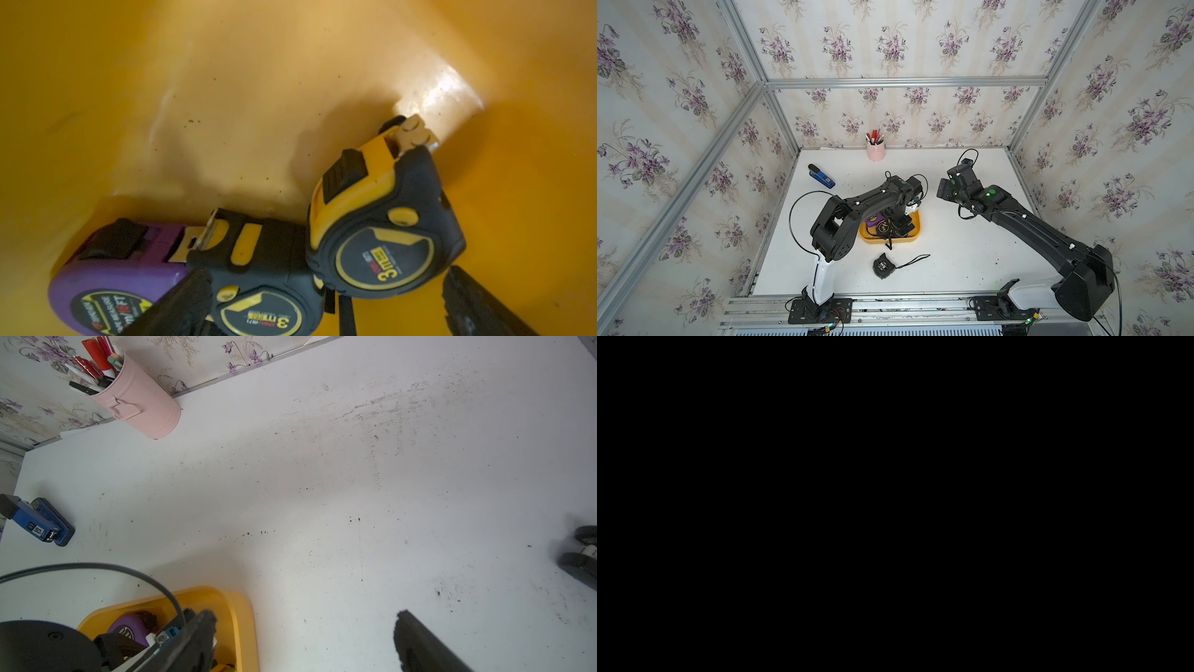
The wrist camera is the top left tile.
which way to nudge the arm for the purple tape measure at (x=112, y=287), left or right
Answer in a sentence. The side of the gripper that the purple tape measure at (x=112, y=287) is on is the left.
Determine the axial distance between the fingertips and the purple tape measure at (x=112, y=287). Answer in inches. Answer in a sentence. The forward offset of the purple tape measure at (x=112, y=287) from the gripper's fingertips along the tool axis is 0.3 in.
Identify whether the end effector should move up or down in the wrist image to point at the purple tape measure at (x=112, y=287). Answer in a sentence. In the camera picture, the jaws need to travel toward the purple tape measure at (x=112, y=287) by going down.
